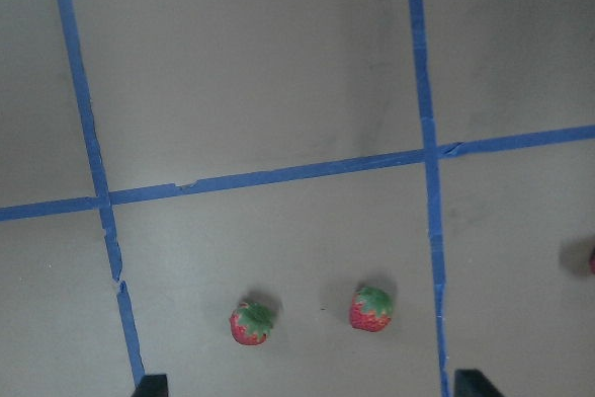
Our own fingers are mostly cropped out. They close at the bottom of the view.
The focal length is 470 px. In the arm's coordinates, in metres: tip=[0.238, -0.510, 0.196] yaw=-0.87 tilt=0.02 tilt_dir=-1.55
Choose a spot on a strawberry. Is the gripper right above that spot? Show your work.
Strawberry: at (370, 309)
Where the gripper would land: (286, 258)
Offset right in the image ~ 0.060 m
Offset up in the image ~ -0.033 m
Image right, in the arm's axes = (cos(yaw), sin(yaw)) = (cos(-0.87), sin(-0.87)) = (0.645, -0.764)
Image up, in the arm's axes = (-sin(yaw), cos(yaw)) = (0.764, 0.645)
Move = offset right * image right + offset up * image up = 0.060 * (0.645, -0.764) + (-0.033) * (0.764, 0.645) = (0.013, -0.067) m
New position = tip + move = (0.238, -0.510) + (0.013, -0.067) = (0.251, -0.577) m
Distance to move = sqrt(0.013**2 + (-0.067)**2) = 0.068 m
Lined up (within 0.02 m)? 0.068 >= 0.02, so no
